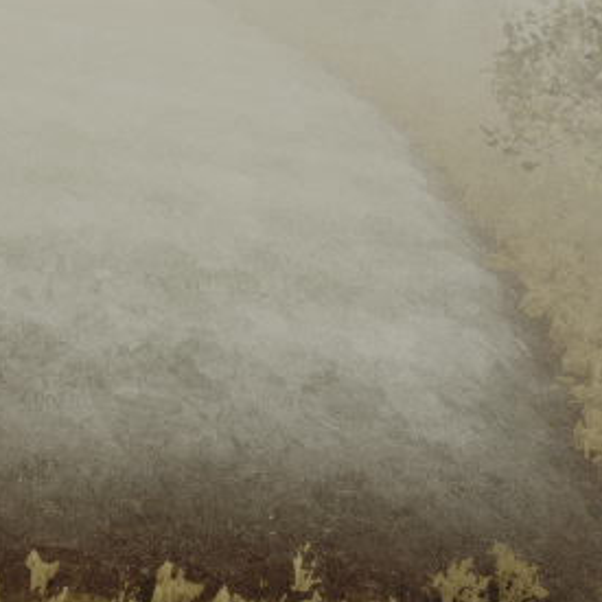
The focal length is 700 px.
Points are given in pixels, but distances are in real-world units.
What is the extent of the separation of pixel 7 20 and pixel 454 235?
51.1 ft

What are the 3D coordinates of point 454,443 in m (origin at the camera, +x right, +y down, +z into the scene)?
(1.92, 1.72, 9.68)

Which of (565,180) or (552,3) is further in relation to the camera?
(552,3)

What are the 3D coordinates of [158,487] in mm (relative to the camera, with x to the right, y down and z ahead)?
(-1536, 1899, 7733)

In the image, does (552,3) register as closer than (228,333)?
No

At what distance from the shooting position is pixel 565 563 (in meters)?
8.54

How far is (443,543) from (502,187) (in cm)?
1098

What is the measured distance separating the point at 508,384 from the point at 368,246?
12.8 feet

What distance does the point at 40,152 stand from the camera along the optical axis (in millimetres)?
13586

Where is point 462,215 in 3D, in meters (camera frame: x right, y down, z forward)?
(3.51, -1.99, 15.70)

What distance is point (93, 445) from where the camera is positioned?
7.92 meters

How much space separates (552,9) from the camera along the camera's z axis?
12627 millimetres

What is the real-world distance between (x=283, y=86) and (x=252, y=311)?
12067 millimetres

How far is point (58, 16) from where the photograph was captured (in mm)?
22098

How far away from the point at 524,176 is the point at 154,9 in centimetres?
1587

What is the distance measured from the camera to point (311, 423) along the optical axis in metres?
9.22

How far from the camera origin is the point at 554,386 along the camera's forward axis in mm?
11169

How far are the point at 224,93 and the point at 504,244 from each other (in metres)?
9.28

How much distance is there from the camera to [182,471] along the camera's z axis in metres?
8.00

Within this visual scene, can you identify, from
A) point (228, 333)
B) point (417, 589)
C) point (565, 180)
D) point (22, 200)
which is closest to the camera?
point (417, 589)

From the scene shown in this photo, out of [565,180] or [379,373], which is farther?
[565,180]

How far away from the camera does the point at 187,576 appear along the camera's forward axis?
7.01m

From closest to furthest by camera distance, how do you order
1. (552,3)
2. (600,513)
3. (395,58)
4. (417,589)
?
(417,589) < (600,513) < (395,58) < (552,3)
